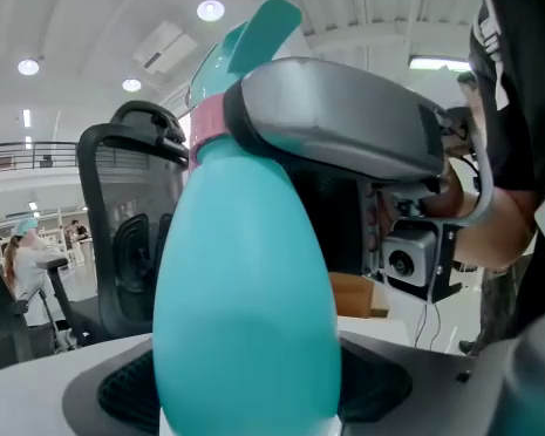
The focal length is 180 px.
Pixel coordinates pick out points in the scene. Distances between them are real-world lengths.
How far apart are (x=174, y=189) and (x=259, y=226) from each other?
25.53 inches

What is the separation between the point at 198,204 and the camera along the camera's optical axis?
0.241ft

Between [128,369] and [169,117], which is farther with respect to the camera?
[169,117]

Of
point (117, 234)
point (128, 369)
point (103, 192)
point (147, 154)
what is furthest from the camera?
point (147, 154)

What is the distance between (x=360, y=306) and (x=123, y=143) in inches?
52.97

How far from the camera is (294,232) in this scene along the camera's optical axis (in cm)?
7.6

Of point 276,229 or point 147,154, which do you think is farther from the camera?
point 147,154

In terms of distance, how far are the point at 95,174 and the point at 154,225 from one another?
0.883 ft

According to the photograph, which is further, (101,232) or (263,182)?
(101,232)

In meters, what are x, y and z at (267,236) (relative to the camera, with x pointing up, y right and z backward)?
(-0.007, -0.002, -0.069)

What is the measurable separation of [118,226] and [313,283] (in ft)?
1.779

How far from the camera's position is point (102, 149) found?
1.002 feet

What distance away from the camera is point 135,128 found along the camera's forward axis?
0.379 meters

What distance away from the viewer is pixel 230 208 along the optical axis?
0.231 ft

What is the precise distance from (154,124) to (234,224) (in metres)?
0.633

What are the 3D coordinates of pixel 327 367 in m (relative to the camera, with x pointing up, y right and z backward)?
(-0.063, 0.027, -0.060)

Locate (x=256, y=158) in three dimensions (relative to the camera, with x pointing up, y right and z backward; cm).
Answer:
(2.8, -0.7, -8.2)

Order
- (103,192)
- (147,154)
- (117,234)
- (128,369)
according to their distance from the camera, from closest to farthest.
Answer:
1. (128,369)
2. (103,192)
3. (117,234)
4. (147,154)

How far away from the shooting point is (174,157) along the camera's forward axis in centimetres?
54.6

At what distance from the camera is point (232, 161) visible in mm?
79

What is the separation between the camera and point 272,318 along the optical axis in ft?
0.185

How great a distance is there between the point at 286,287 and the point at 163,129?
0.631 meters

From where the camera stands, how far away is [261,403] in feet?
0.144
